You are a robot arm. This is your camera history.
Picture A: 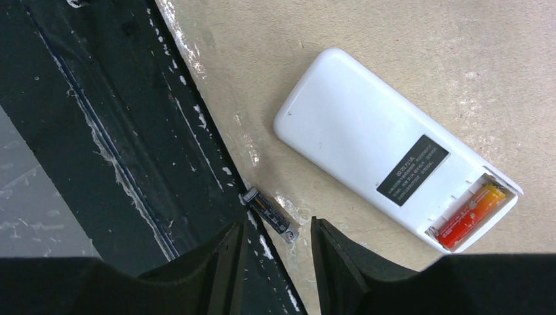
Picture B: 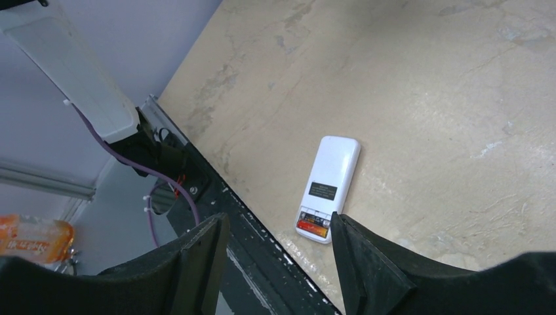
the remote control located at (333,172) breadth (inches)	2
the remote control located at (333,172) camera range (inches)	14
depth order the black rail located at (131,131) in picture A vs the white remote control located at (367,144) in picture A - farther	black rail
